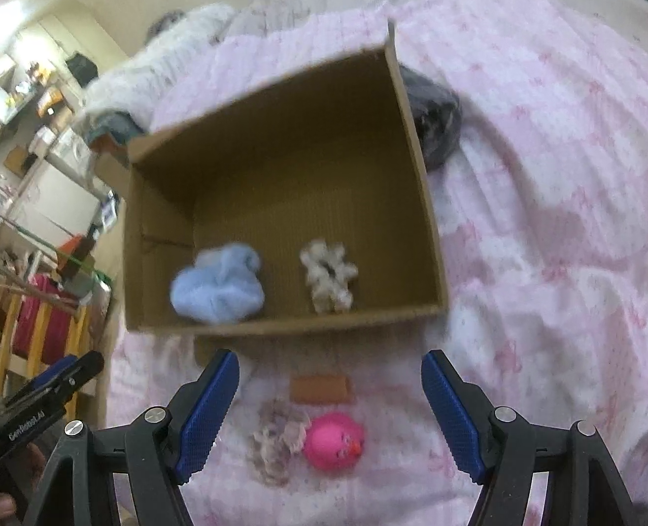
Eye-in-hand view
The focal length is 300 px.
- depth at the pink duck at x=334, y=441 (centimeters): 17.5
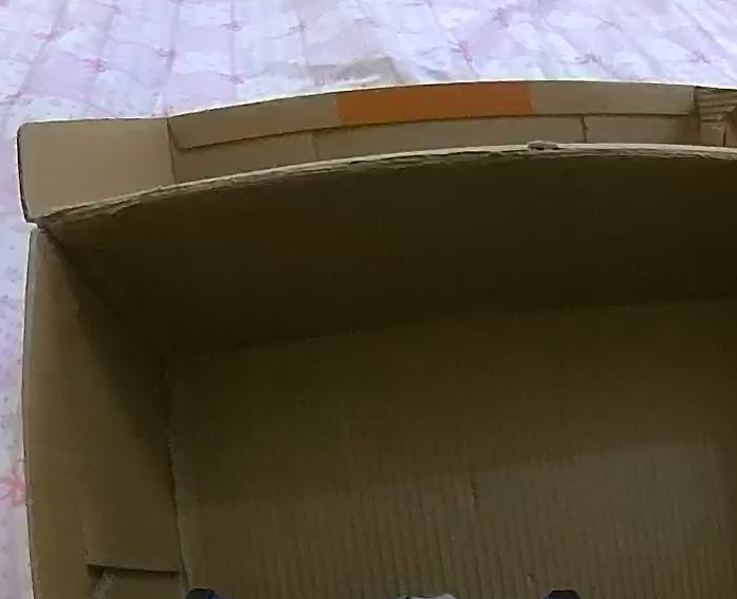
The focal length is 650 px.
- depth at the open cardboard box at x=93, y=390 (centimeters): 16.2
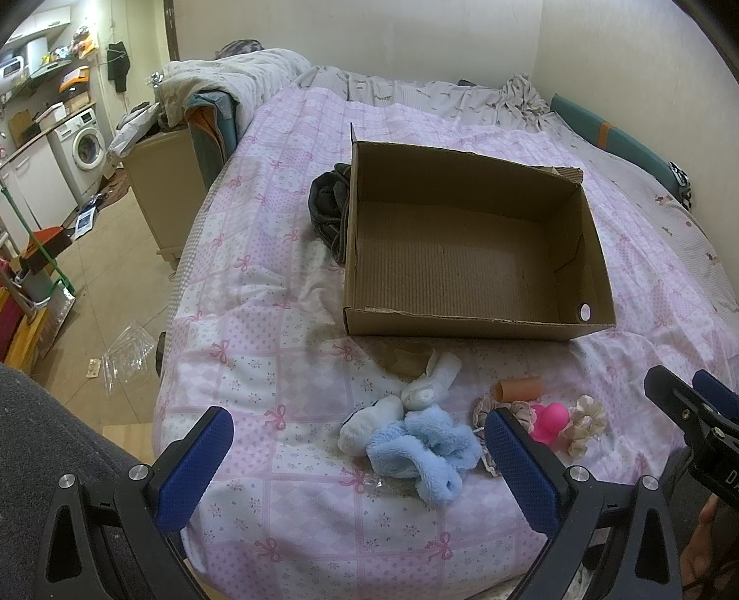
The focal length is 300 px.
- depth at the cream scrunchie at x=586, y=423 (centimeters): 20.7
